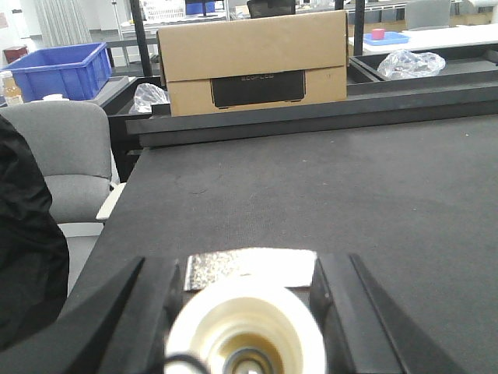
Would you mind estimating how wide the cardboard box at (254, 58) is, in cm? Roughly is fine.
It measures about 22 centimetres.
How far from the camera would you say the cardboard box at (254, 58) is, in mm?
Approximately 962 millimetres.
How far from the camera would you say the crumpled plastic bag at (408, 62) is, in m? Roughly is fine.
1.73 metres from the camera.
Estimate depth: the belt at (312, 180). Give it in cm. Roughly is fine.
Roughly 80 centimetres.
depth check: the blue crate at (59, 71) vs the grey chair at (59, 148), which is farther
It's the blue crate.
